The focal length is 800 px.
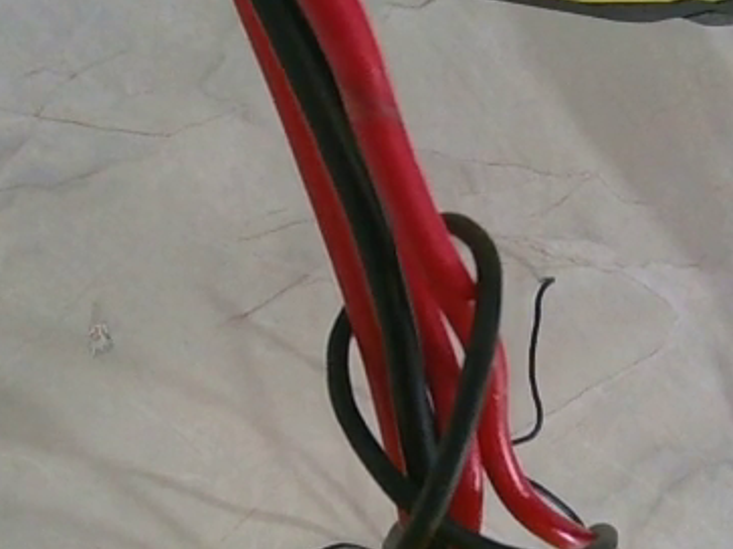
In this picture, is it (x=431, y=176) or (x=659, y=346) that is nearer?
(x=431, y=176)

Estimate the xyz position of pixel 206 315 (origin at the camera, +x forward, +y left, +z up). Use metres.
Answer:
(0.198, 0.039, -0.010)

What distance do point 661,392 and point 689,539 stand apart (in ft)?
0.172

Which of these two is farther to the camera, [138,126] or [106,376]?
[138,126]

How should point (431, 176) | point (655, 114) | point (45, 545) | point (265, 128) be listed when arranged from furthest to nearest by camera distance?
point (655, 114) → point (431, 176) → point (265, 128) → point (45, 545)

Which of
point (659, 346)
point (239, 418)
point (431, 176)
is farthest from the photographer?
point (659, 346)

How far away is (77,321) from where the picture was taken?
0.182m

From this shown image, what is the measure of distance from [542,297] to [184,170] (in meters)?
0.123

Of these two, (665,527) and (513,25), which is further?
(513,25)

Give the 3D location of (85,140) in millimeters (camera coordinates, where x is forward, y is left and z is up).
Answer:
(194, 66, 32)

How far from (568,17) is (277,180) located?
155 millimetres

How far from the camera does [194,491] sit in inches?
7.28

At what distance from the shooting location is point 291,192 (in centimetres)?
22.0

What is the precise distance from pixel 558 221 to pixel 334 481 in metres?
0.126

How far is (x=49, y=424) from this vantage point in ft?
0.568

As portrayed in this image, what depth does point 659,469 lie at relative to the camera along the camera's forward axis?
0.269 metres

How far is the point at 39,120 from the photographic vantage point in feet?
0.623

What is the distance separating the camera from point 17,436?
169 millimetres

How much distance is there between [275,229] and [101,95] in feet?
0.174

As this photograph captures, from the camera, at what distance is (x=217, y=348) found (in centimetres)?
19.7

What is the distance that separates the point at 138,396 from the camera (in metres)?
0.184

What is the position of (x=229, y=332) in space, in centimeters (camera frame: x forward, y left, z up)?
(20.0, 3.4, -1.4)

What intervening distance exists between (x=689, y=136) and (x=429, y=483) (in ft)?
1.040
